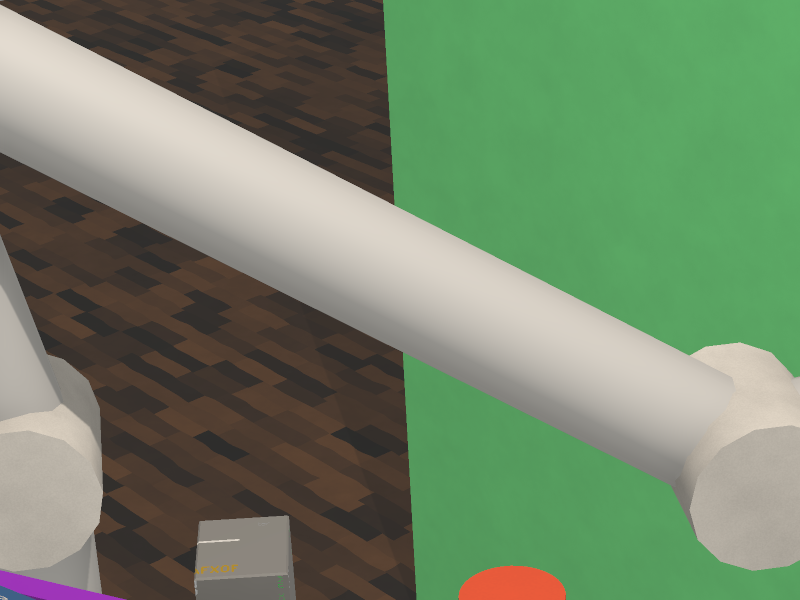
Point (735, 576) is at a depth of 2.00 m.
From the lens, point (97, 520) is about 0.97 m away.
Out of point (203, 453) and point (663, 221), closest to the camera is point (663, 221).
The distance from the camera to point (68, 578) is 1.00 m.
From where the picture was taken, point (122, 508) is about 2.69 m away.
